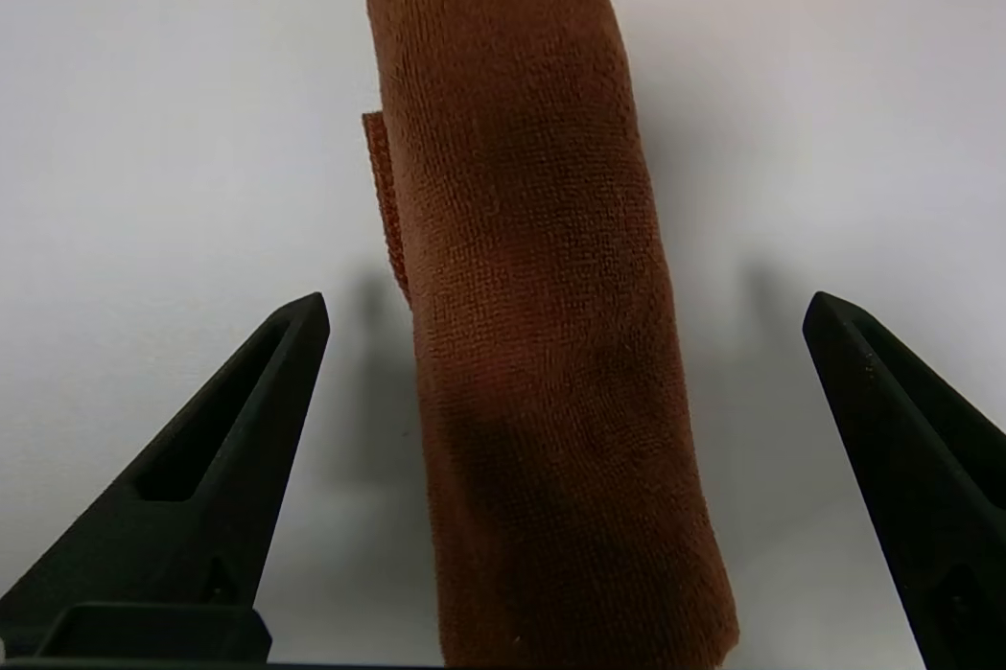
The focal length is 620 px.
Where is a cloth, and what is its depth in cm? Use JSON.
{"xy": [579, 564], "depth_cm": 11.7}
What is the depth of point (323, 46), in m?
0.17
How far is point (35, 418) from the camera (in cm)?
15.2
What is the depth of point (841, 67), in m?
0.20
